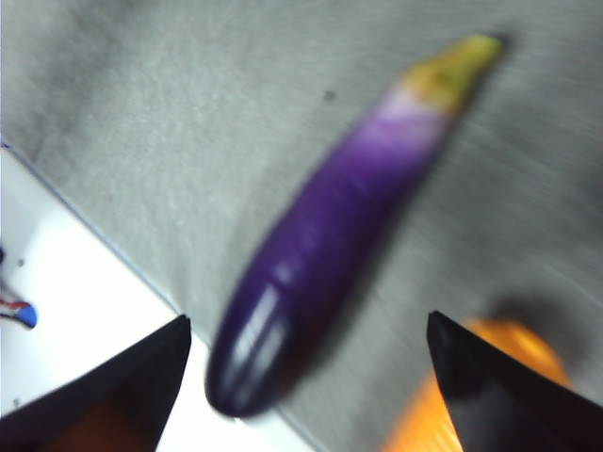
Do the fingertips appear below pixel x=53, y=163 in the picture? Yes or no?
Yes

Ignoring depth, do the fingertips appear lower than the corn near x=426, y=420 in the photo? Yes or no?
No

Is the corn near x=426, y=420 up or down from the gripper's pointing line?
down

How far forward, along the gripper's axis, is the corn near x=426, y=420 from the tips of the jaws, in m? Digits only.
0.022

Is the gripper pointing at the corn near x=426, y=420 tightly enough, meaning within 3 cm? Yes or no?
No

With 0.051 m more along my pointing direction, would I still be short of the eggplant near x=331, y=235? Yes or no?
Yes

